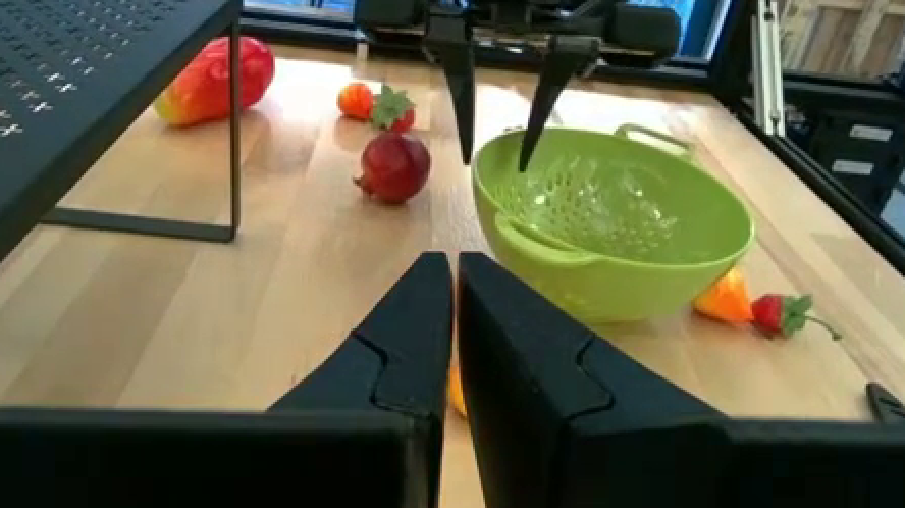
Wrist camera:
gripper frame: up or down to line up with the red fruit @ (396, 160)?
In the gripper's frame, the vertical direction toward the red fruit @ (396, 160) is down.
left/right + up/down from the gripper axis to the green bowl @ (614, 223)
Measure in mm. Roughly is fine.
To center the green bowl @ (614, 223) on the tool axis, the gripper moves 127 mm to the right and 114 mm down.
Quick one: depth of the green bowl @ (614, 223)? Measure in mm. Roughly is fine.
It's about 399 mm away.
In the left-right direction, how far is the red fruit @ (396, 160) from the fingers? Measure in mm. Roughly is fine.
Close to 5 mm to the left.
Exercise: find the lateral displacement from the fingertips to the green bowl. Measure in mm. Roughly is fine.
127 mm to the right to line up with the green bowl.
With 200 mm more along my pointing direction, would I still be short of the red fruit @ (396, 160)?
Yes.
